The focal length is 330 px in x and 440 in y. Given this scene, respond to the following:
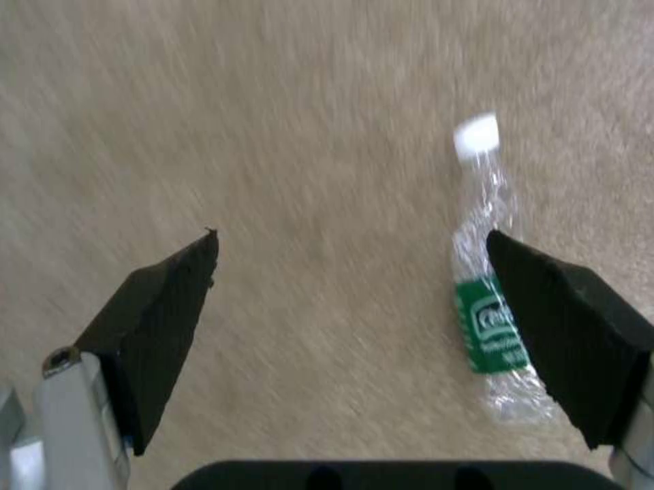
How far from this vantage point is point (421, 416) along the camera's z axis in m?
0.278

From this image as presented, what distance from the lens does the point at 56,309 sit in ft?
0.842

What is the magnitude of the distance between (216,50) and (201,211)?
0.358ft

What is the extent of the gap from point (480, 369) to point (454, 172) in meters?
0.132

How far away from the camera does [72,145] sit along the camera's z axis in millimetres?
270

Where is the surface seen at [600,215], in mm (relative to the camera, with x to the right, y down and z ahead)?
(259, -21, 313)

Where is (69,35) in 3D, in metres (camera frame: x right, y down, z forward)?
(-0.221, -0.133, 0.278)

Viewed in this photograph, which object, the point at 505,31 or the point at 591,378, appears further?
the point at 505,31

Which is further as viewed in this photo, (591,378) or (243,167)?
(243,167)

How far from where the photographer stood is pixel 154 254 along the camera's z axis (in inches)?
10.54

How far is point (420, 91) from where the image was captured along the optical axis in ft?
1.007

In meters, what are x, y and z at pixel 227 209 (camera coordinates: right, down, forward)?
(-0.086, -0.022, 0.278)

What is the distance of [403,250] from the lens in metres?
0.290

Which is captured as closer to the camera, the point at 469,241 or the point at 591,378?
the point at 591,378

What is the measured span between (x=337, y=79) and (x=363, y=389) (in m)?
0.206

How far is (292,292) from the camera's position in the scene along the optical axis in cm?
27.7

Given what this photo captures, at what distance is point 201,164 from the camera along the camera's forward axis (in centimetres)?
27.9

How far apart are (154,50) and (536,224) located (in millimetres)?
363

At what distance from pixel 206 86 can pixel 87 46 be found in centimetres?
10.2

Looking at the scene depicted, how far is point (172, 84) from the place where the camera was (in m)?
0.284

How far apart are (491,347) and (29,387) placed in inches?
14.28
